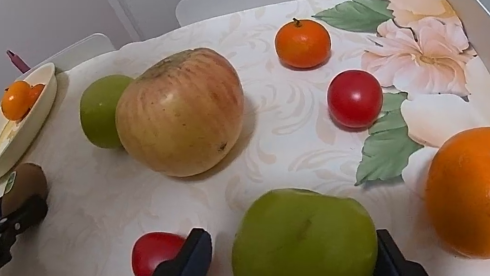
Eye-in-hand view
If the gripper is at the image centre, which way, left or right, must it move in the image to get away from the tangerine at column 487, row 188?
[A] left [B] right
A
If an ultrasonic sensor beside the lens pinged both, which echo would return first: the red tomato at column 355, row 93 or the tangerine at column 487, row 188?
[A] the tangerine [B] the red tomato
A
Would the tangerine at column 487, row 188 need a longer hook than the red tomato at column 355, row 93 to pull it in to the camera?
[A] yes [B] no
B
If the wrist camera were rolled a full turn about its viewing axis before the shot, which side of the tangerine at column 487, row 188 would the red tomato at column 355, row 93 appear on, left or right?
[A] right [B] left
B
